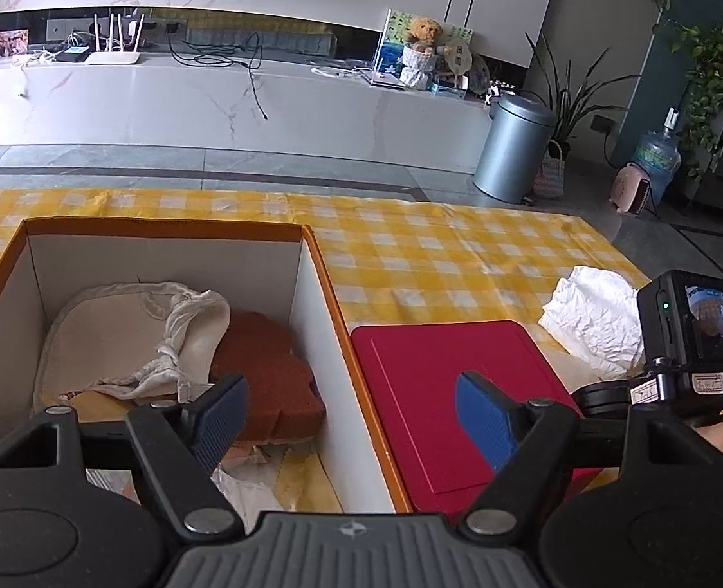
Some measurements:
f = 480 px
The camera sees the surface at column 691, row 44 at a depth of 1.92 m.
The real-world distance between the surface at column 475, row 130 and the surface at column 586, row 39 is approximately 0.87 m.
As the crow flies, the surface at column 338, row 28 to the surface at column 349, row 253 is 1.58 m.
Going straight from the surface at column 534, row 125 to the surface at column 691, row 44 covers 1.40 m.
